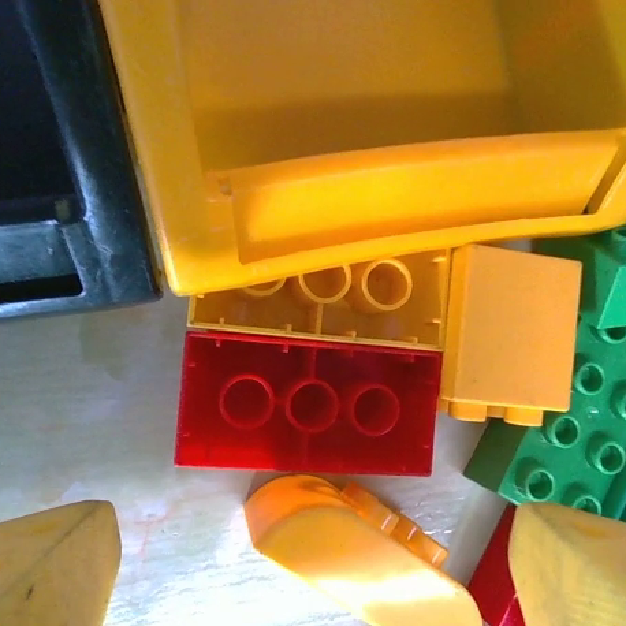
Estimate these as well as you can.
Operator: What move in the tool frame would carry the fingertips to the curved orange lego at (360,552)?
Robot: right 1.1 centimeters, down 3.3 centimeters, forward 1.4 centimeters
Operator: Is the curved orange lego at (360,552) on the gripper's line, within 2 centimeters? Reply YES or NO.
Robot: NO
